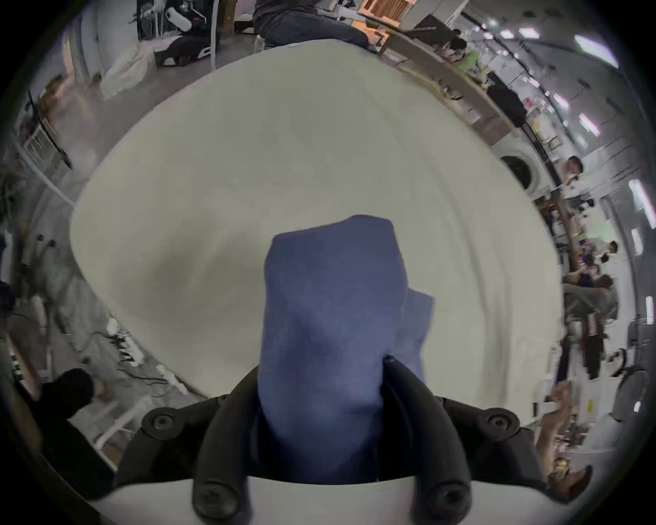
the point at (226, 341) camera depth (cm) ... 15.9
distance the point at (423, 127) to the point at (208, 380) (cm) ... 60.4
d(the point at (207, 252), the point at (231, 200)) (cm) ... 6.2
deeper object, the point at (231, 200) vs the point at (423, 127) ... point at (423, 127)
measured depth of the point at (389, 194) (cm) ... 25.7
